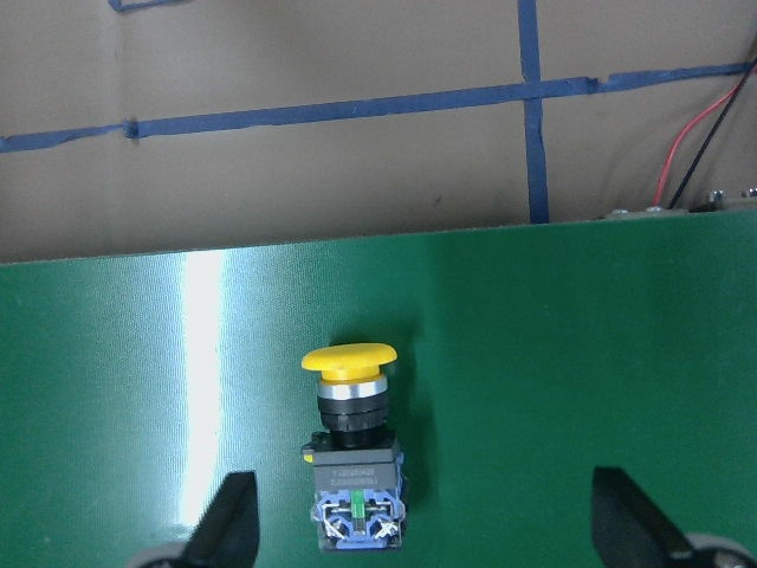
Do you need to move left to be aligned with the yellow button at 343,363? yes
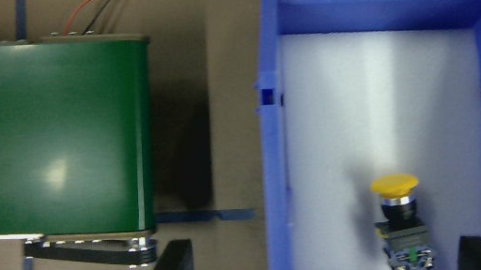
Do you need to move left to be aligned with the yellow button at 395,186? no
